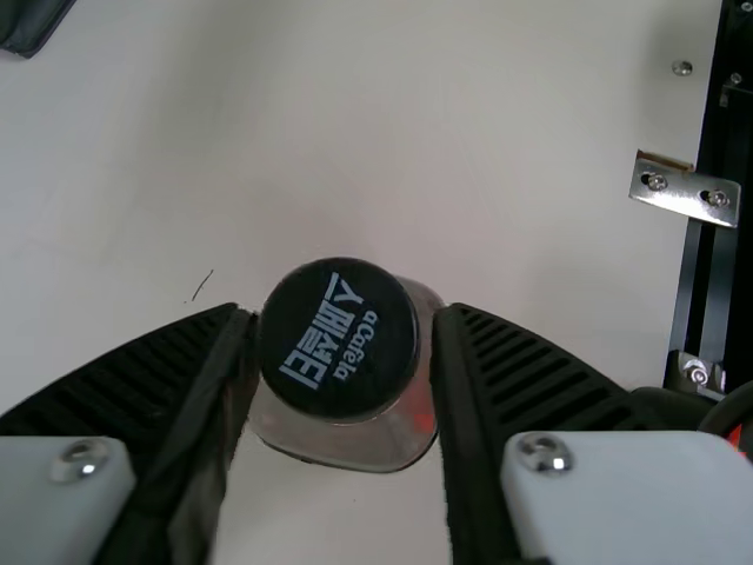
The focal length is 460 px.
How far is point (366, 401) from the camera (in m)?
0.104
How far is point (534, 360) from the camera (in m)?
0.097
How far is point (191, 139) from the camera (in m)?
0.314
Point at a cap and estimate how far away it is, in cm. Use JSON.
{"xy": [338, 324], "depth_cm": 10.9}
